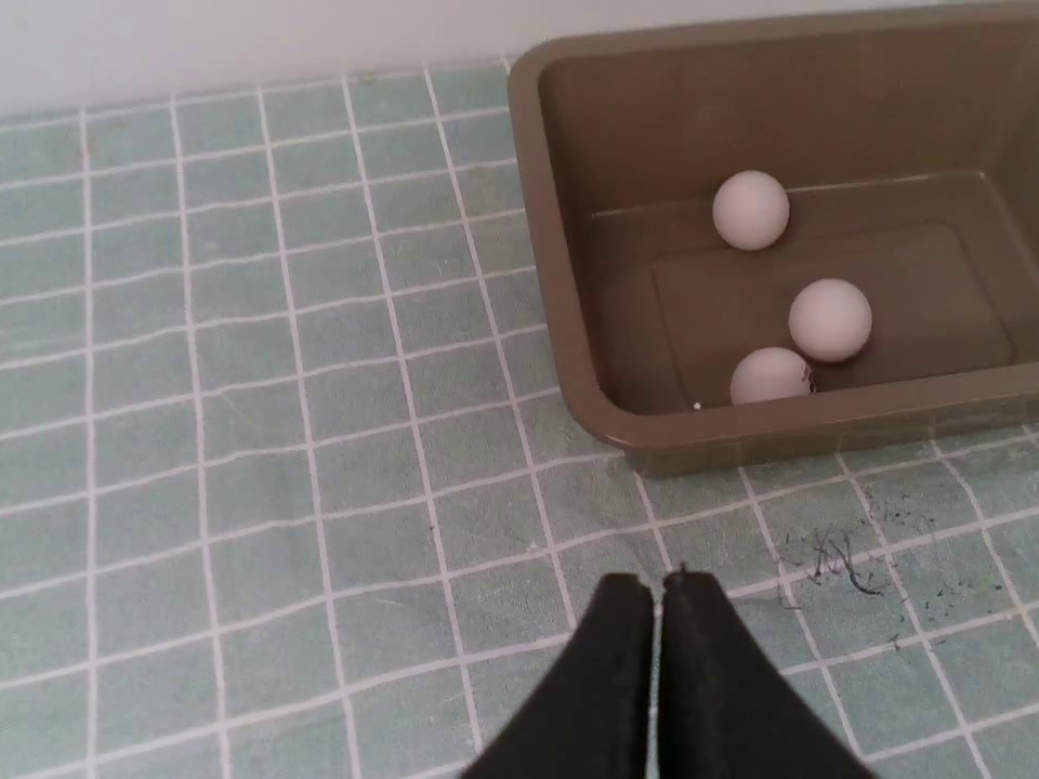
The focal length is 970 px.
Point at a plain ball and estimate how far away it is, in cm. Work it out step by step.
Position in the image: (751, 198)
Opposite edges: (750, 171), (750, 250)
Apparent size = 250 − 171 = 79 px
True size ≈ 4.1 cm
Distance = focal length × true size ÷ apparent size = 970 × 4.1 ÷ 79 = 50.3 cm
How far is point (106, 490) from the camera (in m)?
0.43
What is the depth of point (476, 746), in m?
0.38
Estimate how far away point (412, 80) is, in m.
0.58
